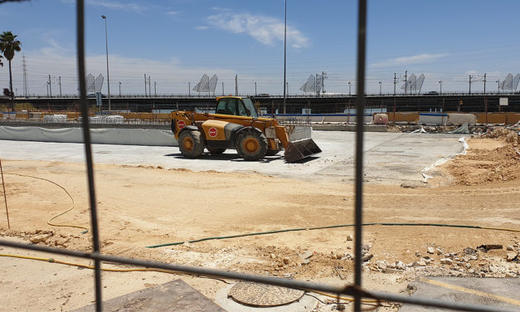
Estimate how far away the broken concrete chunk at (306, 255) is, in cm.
593.6
